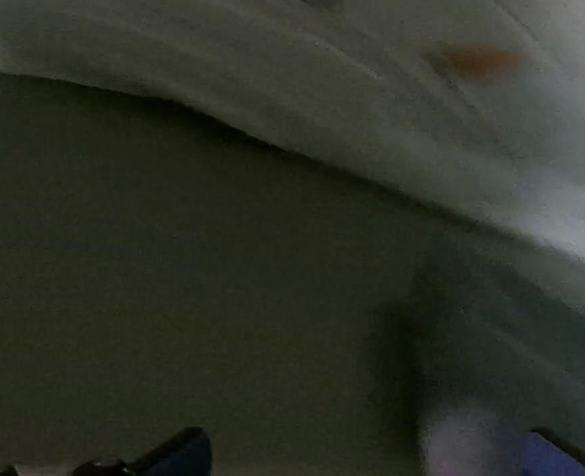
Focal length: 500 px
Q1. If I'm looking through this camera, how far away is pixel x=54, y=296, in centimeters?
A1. 31.3 centimeters

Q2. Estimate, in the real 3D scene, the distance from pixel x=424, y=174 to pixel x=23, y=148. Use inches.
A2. 14.8 inches

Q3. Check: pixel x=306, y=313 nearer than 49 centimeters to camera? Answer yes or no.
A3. yes

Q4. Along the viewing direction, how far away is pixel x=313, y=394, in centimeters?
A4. 31.4 centimeters

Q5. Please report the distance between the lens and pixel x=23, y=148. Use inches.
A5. 16.2 inches

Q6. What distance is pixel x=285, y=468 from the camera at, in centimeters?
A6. 27.0 centimeters

